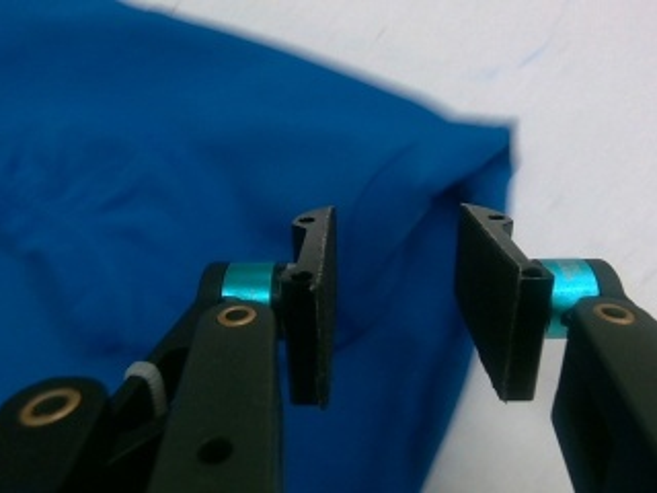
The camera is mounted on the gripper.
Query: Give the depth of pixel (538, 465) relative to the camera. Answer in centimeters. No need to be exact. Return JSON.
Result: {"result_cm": 11}
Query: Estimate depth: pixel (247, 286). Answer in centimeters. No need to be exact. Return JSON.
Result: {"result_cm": 8}
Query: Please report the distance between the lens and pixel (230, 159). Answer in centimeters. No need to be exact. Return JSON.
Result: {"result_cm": 18}
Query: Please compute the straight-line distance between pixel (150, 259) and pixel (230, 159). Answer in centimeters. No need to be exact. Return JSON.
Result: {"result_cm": 5}
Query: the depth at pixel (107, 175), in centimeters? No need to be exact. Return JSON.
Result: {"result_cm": 19}
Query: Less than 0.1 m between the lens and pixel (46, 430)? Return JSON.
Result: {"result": true}
